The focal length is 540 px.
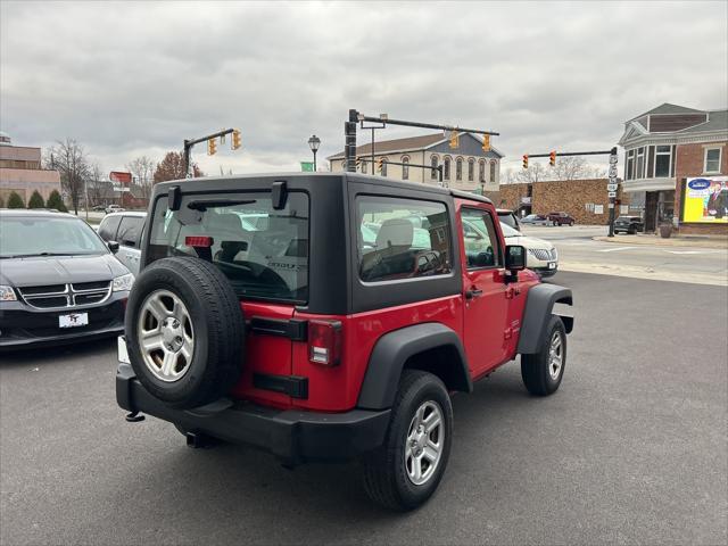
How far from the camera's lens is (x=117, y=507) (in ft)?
10.2

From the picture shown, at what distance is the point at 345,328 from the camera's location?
8.66ft

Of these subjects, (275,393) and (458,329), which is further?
(458,329)

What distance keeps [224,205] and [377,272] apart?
95 cm

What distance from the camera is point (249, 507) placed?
3.13 m

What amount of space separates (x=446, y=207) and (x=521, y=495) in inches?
72.7

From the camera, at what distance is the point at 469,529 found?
9.61 ft

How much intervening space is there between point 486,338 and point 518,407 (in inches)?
45.6

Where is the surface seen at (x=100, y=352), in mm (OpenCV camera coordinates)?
(-3142, 943, 6496)

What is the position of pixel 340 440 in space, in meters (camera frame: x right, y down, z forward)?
(-0.11, 0.81, 2.62)

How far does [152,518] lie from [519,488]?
2158 mm

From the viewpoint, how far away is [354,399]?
274 centimetres

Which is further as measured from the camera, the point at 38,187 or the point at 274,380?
the point at 38,187

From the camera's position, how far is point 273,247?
2873mm

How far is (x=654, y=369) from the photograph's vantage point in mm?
6062

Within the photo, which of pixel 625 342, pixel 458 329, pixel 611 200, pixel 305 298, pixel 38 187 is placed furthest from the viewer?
pixel 38 187

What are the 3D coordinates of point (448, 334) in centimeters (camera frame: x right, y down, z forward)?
(50, 37, 322)

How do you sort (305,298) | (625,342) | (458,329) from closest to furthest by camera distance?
1. (305,298)
2. (458,329)
3. (625,342)

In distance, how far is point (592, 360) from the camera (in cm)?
642

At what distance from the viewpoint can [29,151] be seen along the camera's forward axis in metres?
77.7

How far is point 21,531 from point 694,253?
27722 millimetres

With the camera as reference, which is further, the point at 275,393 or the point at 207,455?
the point at 207,455

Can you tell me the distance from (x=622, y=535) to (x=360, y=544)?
1397mm
